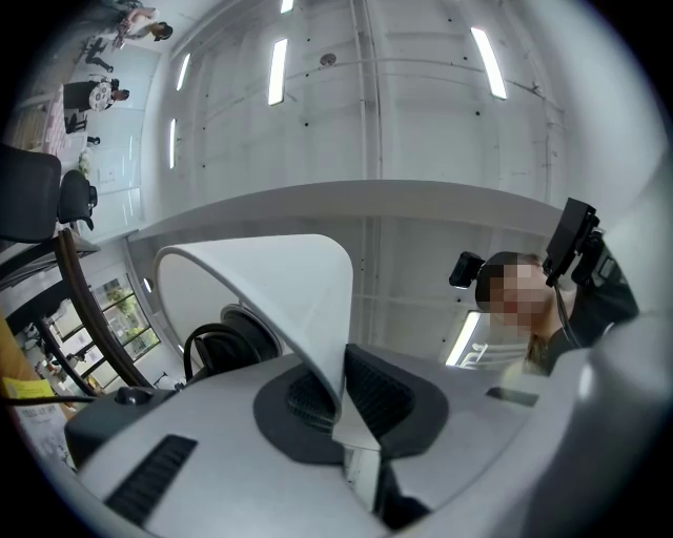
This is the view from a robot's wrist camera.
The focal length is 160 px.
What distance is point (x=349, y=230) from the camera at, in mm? Somewhere near 2339mm.
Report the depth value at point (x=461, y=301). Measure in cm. It's 210.7cm away.
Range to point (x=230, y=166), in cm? 262.0cm.
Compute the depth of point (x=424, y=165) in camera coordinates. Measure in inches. 68.4in.
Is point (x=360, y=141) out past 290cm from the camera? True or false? false
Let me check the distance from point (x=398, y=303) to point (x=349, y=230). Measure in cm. roughly 138.6cm
